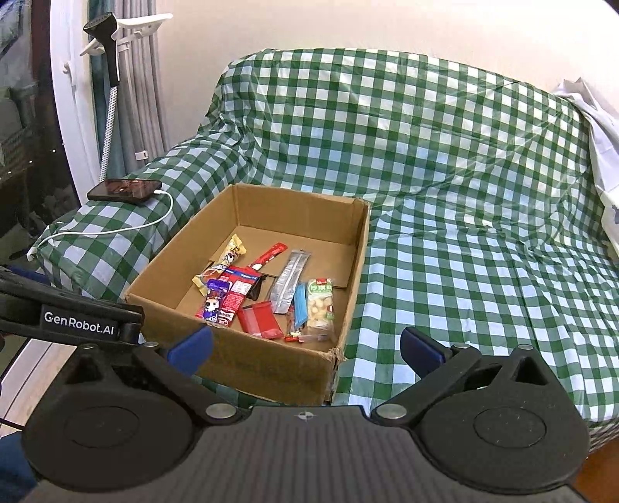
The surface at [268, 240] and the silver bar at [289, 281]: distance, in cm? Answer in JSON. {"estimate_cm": 14.0}
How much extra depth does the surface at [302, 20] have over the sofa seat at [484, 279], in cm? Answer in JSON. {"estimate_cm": 15.6}
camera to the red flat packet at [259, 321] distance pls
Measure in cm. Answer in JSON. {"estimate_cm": 40.2}
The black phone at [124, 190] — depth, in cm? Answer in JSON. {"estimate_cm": 46.0}
